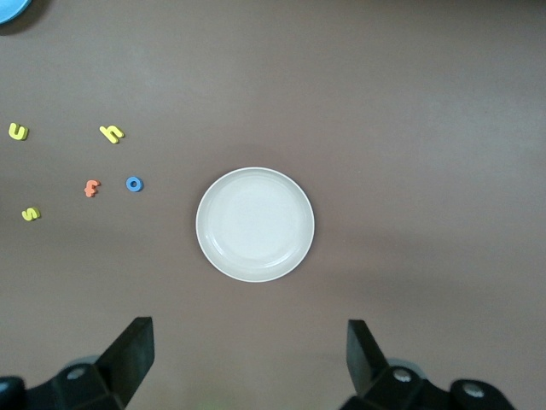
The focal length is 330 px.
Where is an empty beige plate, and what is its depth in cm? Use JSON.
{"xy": [254, 225], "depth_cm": 57.2}
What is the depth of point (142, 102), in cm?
54.2
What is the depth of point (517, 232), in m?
0.578
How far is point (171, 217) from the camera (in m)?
0.578
